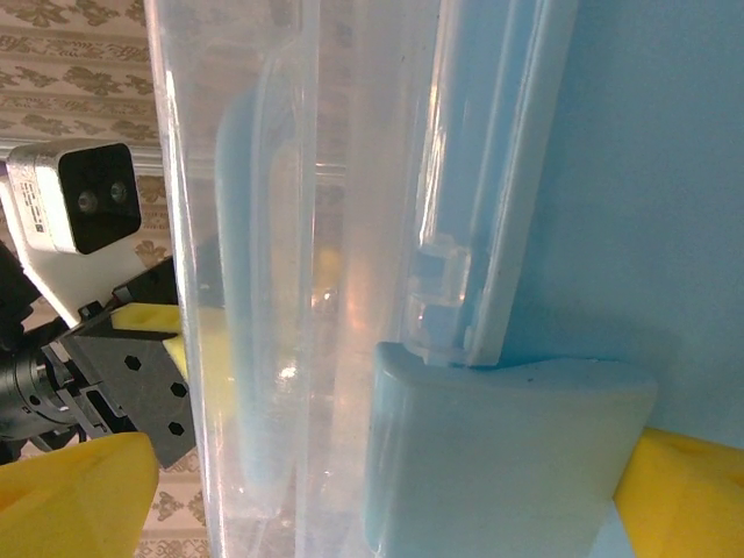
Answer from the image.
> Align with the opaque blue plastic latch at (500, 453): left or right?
right
